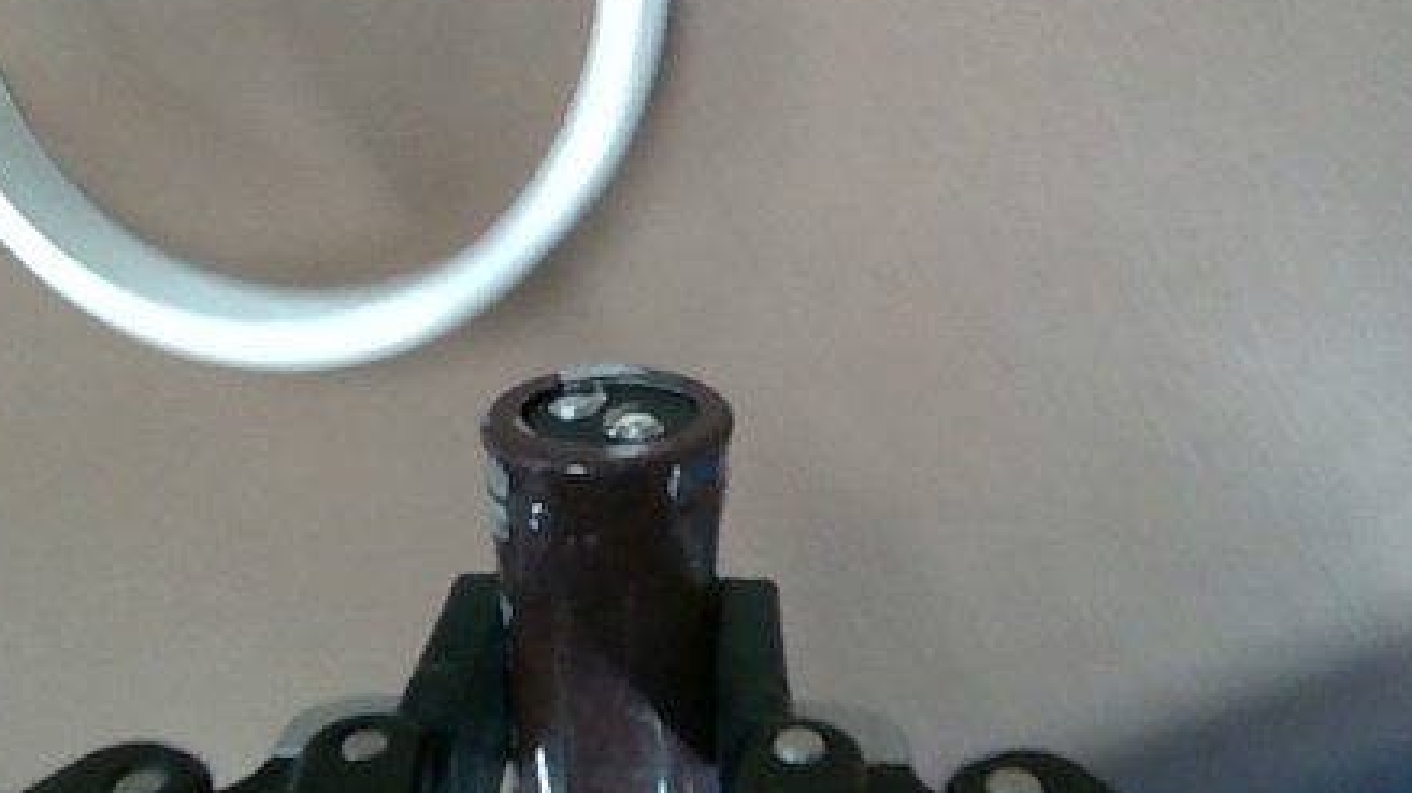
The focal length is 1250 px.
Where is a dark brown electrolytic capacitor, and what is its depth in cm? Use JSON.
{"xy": [604, 459], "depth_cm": 14.1}
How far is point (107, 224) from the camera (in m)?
0.279
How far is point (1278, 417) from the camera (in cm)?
25.1
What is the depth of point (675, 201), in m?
0.261
